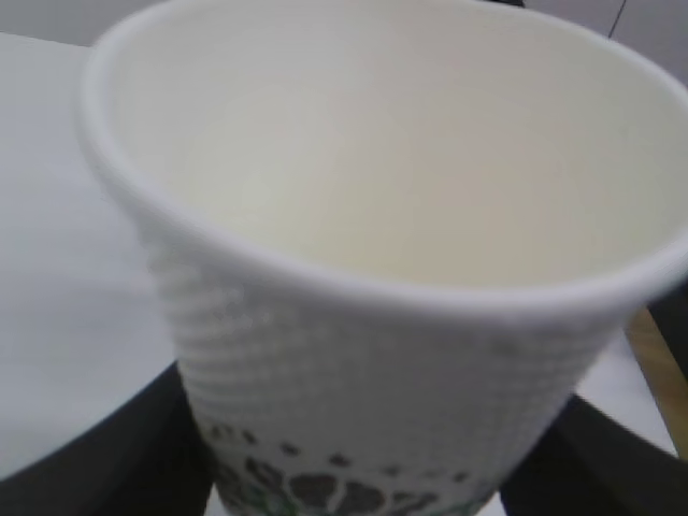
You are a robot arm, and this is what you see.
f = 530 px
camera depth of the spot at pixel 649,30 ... 483 mm
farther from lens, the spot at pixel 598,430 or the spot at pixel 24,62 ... The spot at pixel 24,62
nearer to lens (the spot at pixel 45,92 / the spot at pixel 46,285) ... The spot at pixel 46,285
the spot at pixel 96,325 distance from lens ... 229 mm
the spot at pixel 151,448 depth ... 74 mm
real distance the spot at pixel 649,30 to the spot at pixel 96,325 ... 514 mm
